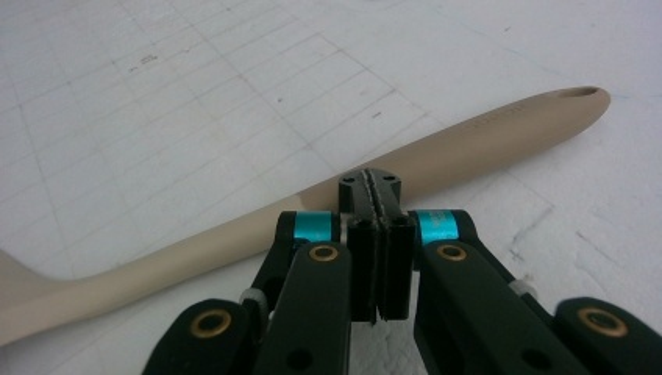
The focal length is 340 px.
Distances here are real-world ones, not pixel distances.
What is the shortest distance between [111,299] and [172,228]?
0.095ft

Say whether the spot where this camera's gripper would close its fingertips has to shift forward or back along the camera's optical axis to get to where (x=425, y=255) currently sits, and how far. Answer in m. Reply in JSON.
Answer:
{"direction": "back", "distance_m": 0.047}

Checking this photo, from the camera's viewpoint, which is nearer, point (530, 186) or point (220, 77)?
point (530, 186)

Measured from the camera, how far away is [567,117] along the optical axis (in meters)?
0.102

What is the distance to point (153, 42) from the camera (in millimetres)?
188

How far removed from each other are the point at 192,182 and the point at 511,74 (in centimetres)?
14.5

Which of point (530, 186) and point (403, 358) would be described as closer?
point (403, 358)

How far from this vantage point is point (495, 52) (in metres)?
0.161

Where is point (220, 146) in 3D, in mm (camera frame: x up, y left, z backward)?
(17, 46, -142)

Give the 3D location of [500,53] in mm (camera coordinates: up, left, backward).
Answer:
(63, -80, -160)

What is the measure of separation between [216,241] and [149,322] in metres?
0.036

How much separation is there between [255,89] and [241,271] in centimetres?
9.3

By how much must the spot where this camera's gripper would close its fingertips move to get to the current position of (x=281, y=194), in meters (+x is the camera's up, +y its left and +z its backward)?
(0.004, 0.027, -0.014)

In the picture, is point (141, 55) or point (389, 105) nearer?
point (389, 105)

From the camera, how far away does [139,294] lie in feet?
0.324

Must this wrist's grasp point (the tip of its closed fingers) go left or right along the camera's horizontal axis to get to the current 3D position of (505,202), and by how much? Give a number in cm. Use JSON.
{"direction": "right", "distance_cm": 5.2}

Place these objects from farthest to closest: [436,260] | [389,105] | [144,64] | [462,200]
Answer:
[144,64]
[389,105]
[462,200]
[436,260]

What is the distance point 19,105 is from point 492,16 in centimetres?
24.5

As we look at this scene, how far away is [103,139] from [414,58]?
14.8 centimetres

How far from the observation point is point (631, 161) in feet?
0.402

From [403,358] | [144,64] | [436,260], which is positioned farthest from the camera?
[144,64]

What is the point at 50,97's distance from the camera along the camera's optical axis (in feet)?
0.555

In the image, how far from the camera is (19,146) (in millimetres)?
153

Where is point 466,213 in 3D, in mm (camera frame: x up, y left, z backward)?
(-6, -30, -76)

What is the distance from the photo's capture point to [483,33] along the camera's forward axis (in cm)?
16.9

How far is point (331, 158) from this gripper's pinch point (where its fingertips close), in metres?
0.029

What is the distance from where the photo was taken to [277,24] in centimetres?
18.8
